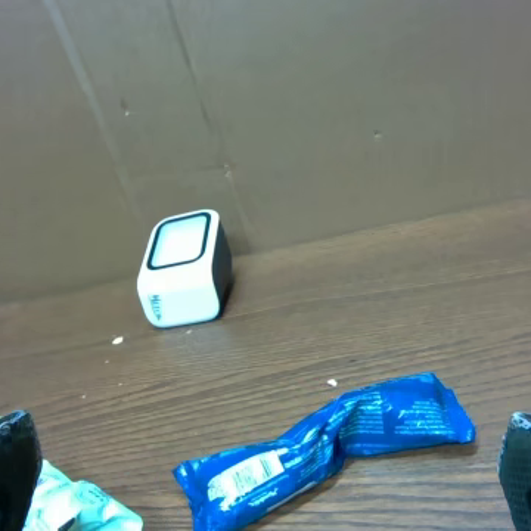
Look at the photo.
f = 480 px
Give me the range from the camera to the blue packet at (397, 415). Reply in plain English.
Around 30 cm.
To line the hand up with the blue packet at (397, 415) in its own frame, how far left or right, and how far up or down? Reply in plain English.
Go 8 cm to the right and 14 cm down.
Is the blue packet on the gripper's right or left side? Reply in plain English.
Right, as far as I can tell.
